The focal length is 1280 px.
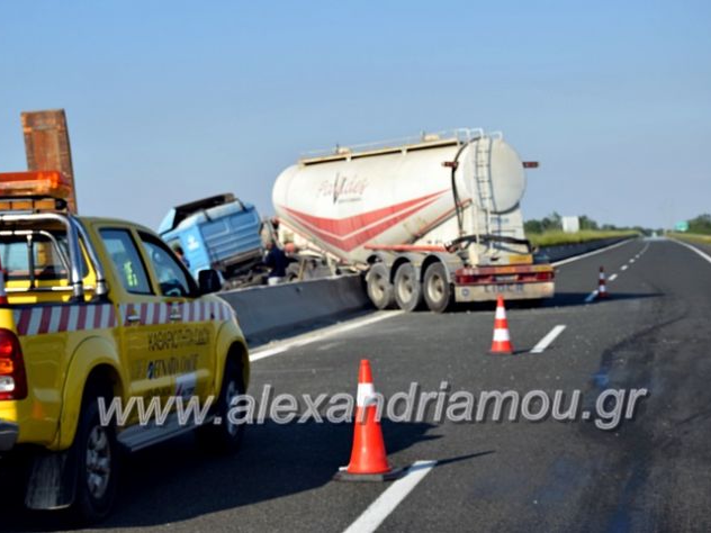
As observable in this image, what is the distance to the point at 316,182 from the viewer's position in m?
31.0

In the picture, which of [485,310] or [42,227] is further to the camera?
[485,310]

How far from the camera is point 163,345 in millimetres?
8574

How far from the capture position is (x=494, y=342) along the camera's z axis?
54.3 ft

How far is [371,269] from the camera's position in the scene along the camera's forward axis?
27939 mm

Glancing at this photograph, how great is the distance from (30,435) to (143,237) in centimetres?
264

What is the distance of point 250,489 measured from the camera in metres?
8.35

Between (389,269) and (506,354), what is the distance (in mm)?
11450

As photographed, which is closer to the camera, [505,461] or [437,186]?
[505,461]

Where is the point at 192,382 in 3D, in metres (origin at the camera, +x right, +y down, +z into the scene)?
(-1.15, 0.83, 9.08)

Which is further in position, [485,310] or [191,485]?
[485,310]

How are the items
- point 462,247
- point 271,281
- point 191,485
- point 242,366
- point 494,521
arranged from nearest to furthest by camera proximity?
1. point 494,521
2. point 191,485
3. point 242,366
4. point 462,247
5. point 271,281

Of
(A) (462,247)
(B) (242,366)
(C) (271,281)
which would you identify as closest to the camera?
(B) (242,366)

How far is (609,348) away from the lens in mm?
16605

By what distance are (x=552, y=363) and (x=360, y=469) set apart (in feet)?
22.7

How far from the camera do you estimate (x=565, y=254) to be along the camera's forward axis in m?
68.4

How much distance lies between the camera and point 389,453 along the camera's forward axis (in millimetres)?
9548

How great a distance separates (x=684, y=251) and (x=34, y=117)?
69354 mm

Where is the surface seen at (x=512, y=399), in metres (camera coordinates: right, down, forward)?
(1.49, 1.27, 12.16)

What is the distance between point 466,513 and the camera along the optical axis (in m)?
7.43

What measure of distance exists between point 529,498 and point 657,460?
152 centimetres

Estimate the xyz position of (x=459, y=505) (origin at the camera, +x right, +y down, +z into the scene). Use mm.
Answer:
(621, 1428, 7647)

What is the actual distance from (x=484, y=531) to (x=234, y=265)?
27132 mm
